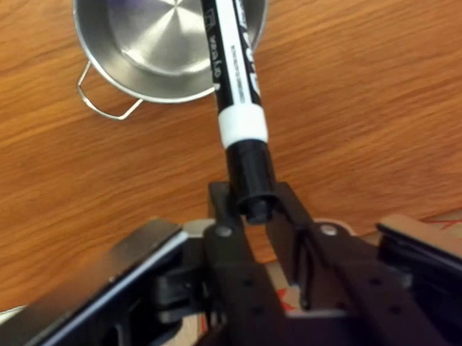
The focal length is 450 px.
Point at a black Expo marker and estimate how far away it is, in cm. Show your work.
Position in the image: (241, 112)
Opposite edges: (216, 93), (258, 85)
Apparent size = sqrt((258 - 216)^2 + (93 - 85)^2) = 43 px
True size: about 1.6 cm
Distance from the camera = focal length * true size / apparent size = 450 * 1.6 / 43 = 16.7 cm
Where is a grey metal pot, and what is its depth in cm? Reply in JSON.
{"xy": [137, 9], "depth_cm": 28.7}
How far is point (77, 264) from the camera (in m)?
0.354
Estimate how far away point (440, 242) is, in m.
0.114
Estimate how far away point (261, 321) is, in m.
0.083
